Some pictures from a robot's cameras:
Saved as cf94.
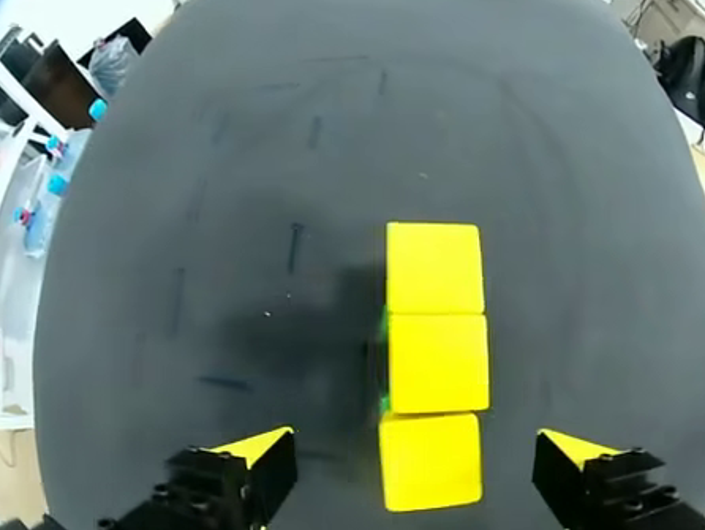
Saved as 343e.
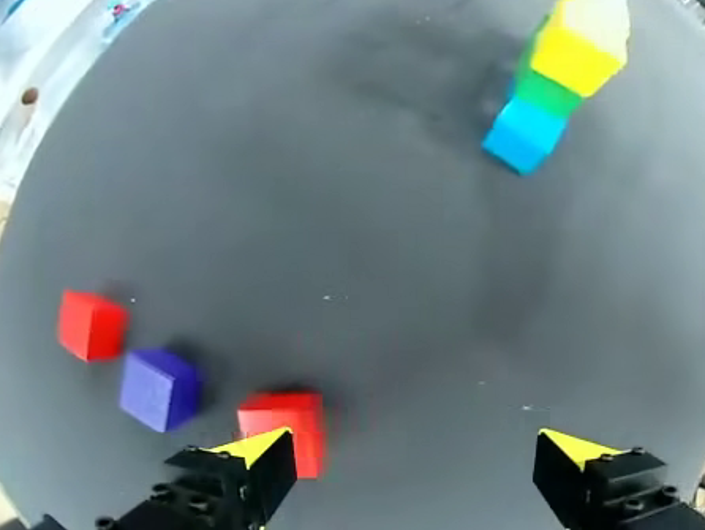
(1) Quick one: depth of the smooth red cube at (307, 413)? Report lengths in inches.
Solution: 4.8 inches.
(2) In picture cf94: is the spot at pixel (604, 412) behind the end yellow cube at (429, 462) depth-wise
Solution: Yep.
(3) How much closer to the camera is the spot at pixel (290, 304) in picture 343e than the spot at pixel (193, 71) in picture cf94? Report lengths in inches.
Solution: 5.0 inches.
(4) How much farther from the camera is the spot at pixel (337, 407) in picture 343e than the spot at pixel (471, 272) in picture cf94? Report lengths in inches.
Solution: 1.9 inches.
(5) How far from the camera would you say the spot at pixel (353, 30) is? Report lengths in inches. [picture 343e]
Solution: 7.4 inches.
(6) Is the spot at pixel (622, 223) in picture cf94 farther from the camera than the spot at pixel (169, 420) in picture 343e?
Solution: Yep.
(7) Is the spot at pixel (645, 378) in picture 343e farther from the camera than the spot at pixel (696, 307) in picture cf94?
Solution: Nope.
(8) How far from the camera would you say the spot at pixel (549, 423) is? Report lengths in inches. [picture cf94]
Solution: 6.2 inches.
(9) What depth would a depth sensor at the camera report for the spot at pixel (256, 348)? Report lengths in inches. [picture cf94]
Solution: 7.5 inches.
